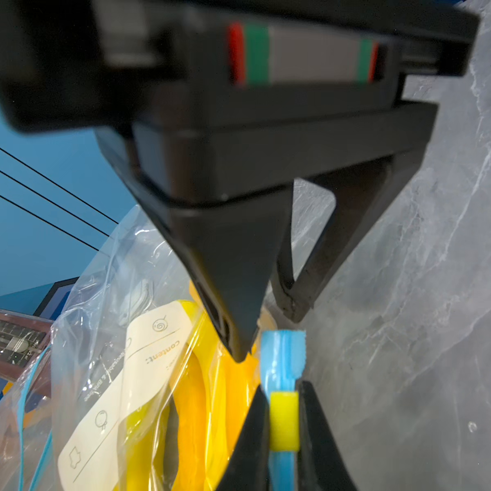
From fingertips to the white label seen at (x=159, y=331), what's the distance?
roughly 5.0 in
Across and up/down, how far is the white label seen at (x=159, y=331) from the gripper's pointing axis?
left: 3.4 in / down: 1.9 in
